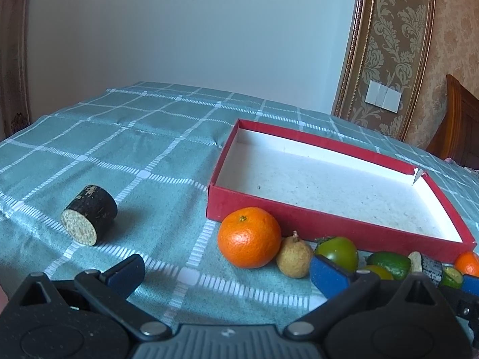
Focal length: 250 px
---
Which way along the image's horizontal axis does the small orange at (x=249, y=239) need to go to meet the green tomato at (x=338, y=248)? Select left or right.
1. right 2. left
1
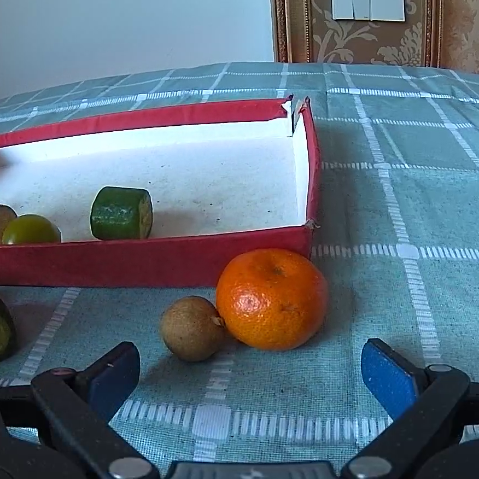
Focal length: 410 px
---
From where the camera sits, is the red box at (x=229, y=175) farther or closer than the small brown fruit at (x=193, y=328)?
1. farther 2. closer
1
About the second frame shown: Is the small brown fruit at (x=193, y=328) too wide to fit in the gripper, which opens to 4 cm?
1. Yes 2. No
2
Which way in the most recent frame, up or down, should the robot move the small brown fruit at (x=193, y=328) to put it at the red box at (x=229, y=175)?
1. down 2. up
2
